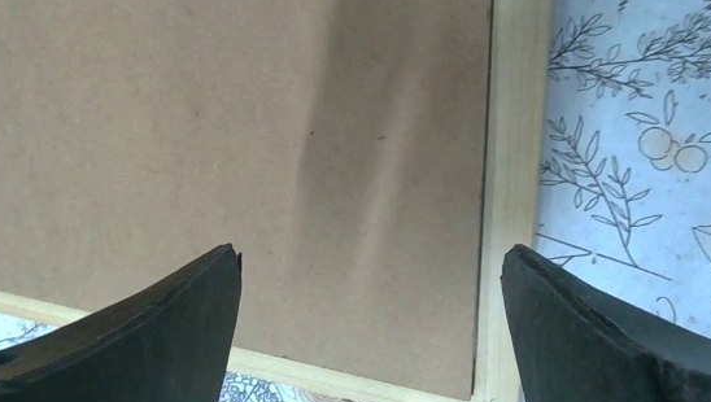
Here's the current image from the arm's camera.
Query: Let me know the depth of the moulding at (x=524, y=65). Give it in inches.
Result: 6.3
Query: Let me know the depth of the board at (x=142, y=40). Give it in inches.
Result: 7.9
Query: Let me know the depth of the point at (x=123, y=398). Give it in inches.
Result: 3.3
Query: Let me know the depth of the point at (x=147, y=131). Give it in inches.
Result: 8.3
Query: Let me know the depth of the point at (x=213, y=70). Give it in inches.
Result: 7.6
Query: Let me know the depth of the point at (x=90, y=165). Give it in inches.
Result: 9.0
